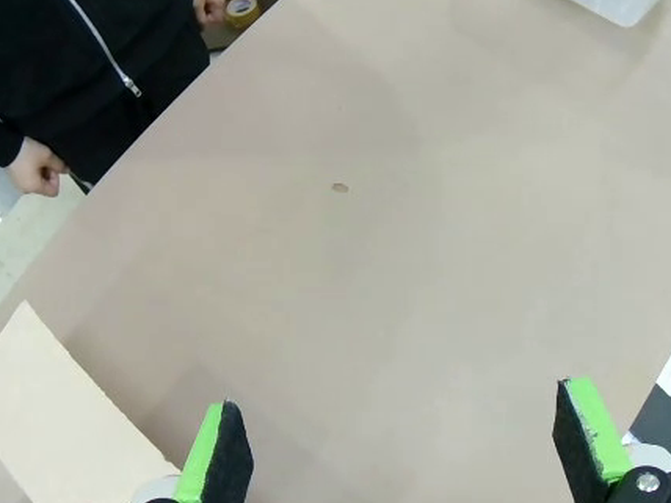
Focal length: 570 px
Seen from the camera, the tape roll at [242, 5] lies at a depth of 1.929 metres.
Seen from the camera, the spot at pixel [88, 124] lies at a depth of 0.715 metres.
Seen from the camera, the spot at pixel [457, 489] lies at a depth of 0.447 metres.
Seen from the camera, the spot at pixel [170, 253] lies at a depth of 0.572 metres.
Seen from the camera, the spot at pixel [425, 188] lies at a depth of 0.552 metres.
Seen from the camera, the spot at pixel [638, 60] lies at a depth of 0.569 metres.
In the comparison between the spot at pixel [406, 389] and the spot at pixel [364, 176], the closer to the camera is the spot at pixel [406, 389].
Measured point to point, the spot at pixel [406, 389] and the tape roll at [242, 5] are 1.815 metres apart.
